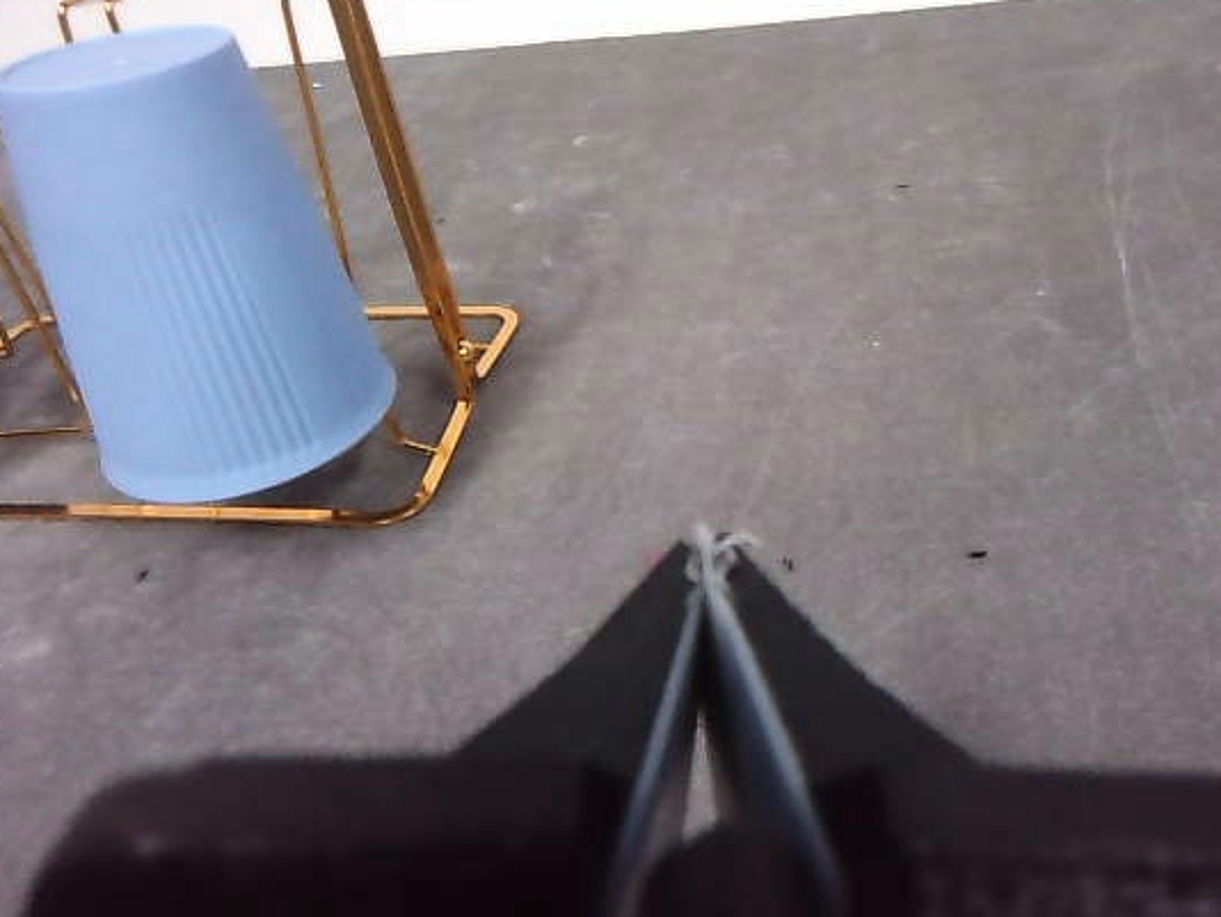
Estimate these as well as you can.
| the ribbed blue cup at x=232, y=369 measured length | 12 centimetres |
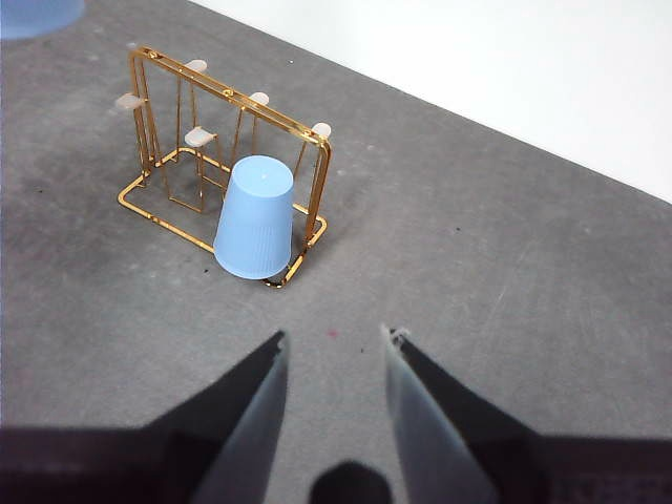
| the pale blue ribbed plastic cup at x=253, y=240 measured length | 13 centimetres |
